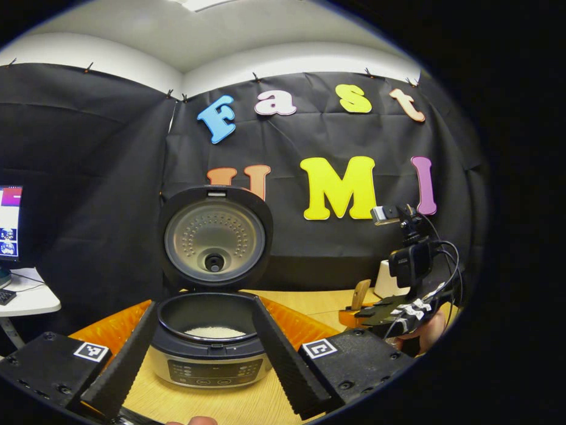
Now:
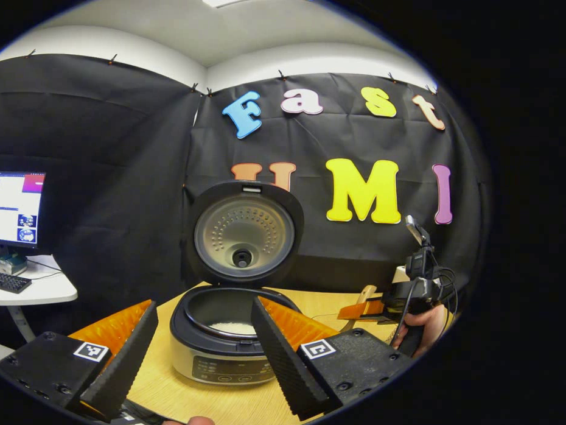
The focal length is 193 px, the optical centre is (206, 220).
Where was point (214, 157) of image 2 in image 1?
[189, 163]
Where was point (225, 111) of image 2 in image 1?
[200, 116]
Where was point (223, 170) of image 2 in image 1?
[199, 175]
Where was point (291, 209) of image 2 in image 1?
[258, 211]
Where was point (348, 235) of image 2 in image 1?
[327, 233]
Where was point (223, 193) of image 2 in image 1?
[188, 199]
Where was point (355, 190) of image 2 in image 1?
[331, 188]
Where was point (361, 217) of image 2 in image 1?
[339, 214]
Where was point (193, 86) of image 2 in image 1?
[168, 93]
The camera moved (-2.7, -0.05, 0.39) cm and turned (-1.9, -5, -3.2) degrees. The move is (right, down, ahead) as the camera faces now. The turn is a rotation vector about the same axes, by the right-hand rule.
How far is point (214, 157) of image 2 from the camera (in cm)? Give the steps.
In image 1: (189, 163)
Lens distortion: too large to triangulate
Depth: about 101.4 cm
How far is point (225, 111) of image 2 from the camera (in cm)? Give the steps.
In image 1: (200, 116)
Lens distortion: too large to triangulate
Depth: about 100.7 cm
